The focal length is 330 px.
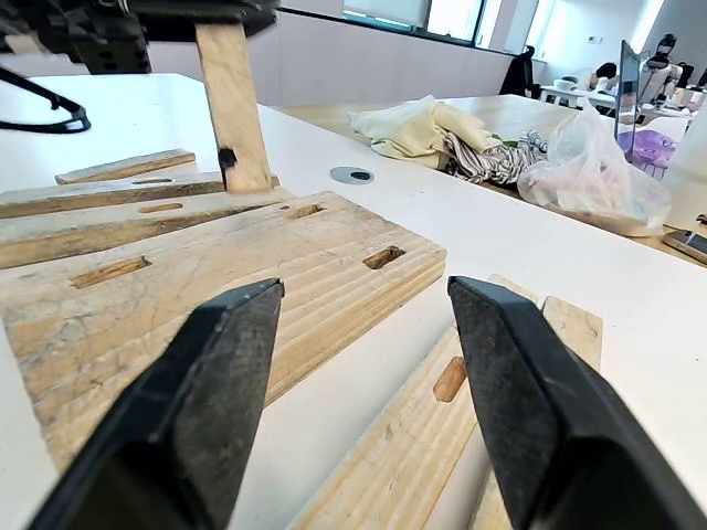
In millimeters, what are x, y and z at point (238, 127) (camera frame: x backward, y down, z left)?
(-191, -86, 69)

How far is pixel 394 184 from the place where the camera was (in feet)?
1.494

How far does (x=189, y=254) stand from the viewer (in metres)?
0.203

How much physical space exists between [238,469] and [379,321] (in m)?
0.153

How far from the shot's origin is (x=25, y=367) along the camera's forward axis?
0.133m

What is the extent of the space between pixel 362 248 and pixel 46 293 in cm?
17.5

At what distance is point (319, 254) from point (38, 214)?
0.673 feet

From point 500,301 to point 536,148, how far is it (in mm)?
651

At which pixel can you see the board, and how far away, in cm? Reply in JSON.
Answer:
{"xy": [210, 258], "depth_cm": 20.3}

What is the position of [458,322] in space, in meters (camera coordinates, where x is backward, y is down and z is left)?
(-0.096, 0.013, -0.029)

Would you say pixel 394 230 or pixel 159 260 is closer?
pixel 159 260

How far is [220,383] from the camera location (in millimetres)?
64

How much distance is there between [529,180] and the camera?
492 millimetres

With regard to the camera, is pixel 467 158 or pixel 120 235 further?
pixel 467 158

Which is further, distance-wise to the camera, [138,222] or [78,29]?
[138,222]

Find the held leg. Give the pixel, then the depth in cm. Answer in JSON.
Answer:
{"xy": [233, 104], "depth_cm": 18.6}

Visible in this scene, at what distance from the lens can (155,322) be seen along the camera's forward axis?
0.157 m

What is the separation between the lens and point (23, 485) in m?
0.125

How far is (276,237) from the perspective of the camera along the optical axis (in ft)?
0.766
